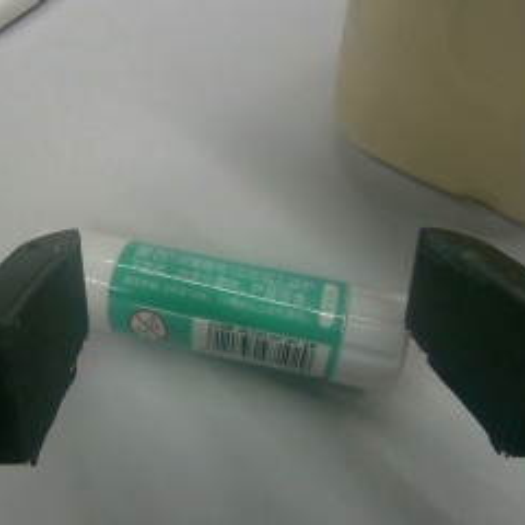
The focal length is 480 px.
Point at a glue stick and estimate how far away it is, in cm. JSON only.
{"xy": [243, 318], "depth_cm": 11.1}
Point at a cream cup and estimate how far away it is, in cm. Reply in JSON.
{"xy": [506, 88], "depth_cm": 9.8}
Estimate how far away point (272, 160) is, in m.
0.15
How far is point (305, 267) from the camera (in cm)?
14.0
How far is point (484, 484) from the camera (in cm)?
11.4
